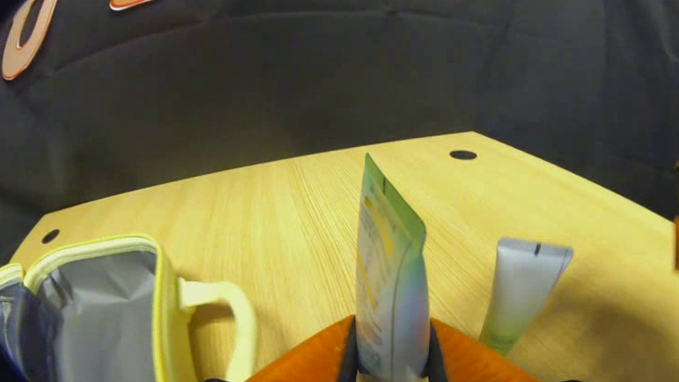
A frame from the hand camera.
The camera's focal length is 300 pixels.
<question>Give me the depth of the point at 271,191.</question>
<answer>31.2cm</answer>
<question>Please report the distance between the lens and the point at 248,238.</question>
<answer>23.9cm</answer>
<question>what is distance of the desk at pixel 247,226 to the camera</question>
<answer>25.6cm</answer>
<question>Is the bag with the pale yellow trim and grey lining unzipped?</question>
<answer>Yes, the bag is unzipped, and its grey lining is visible.</answer>
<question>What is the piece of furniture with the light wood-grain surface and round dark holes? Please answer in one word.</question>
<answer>Table</answer>
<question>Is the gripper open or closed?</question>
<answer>The gripper is closed around an upright white and green item.</answer>
